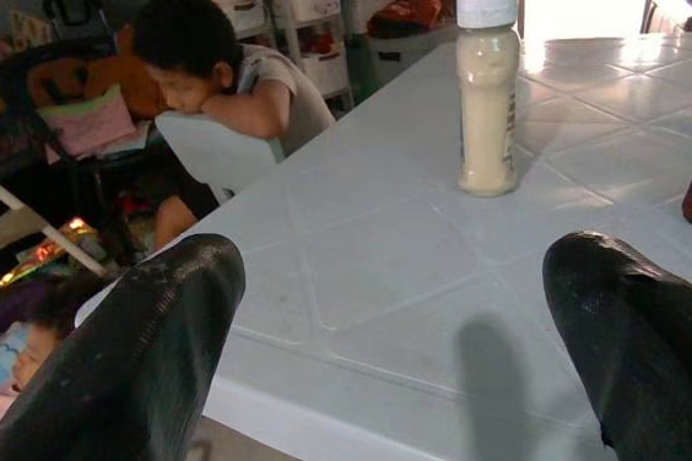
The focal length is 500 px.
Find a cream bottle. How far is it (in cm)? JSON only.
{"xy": [488, 92], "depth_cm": 32.3}
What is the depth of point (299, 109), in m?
0.961
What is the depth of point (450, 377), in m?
0.231
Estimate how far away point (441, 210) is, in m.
0.369
